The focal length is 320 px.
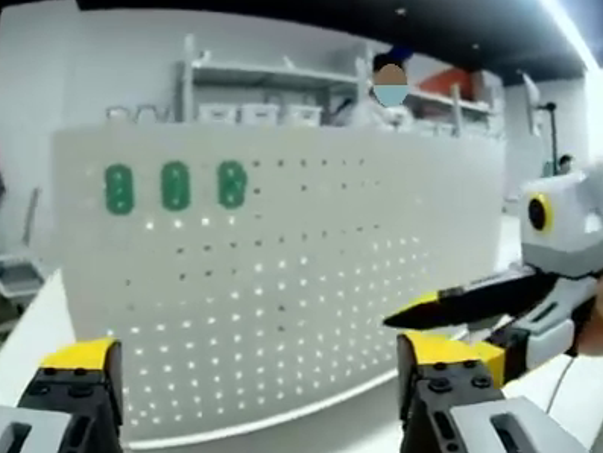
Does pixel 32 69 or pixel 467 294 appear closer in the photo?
pixel 467 294

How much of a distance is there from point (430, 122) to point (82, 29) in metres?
3.76

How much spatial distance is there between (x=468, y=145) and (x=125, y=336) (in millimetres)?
549

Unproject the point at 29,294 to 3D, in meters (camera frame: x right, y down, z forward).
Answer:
(-1.401, 0.415, 1.231)

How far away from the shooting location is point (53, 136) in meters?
0.21

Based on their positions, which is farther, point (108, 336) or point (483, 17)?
point (483, 17)

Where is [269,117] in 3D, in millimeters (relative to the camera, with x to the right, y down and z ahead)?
(-223, -787, 2246)

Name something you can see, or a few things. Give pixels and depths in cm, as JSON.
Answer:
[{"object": "white perforated mounting board", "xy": [266, 274], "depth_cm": 32.9}]

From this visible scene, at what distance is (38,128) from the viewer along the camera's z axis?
179.7 cm

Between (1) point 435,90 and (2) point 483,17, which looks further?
(1) point 435,90

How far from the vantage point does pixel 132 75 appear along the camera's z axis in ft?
7.28

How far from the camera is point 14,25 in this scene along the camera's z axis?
143.9cm

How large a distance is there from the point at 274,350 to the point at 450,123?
4.03 meters

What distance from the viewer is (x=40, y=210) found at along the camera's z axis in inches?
75.22

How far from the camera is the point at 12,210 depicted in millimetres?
1770

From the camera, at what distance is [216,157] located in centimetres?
28.2

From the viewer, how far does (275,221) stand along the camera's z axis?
32.3 cm

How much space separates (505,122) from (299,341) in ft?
18.89
